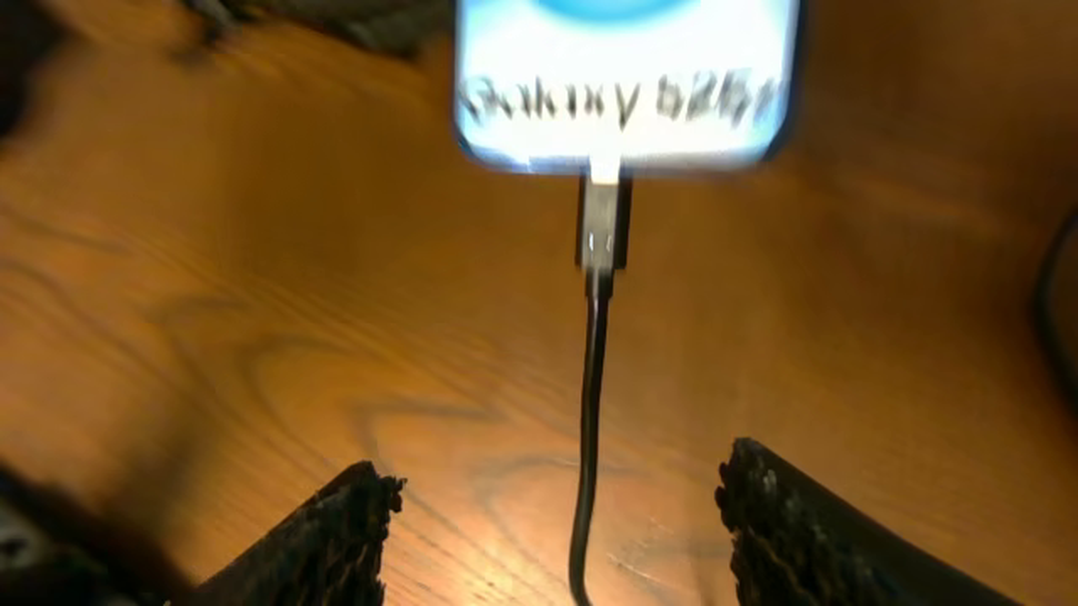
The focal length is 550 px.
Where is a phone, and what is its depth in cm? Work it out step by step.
Pixel: (642, 81)
Edges: (457, 86), (790, 86)
Apparent size = 790 − 457 = 333 px
Real size ≈ 6.9 cm
Distance from the camera = focal length × real size / apparent size = 550 × 6.9 / 333 = 11.4 cm
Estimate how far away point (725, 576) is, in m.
0.283
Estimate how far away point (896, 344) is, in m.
0.285
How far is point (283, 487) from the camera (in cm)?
37.2
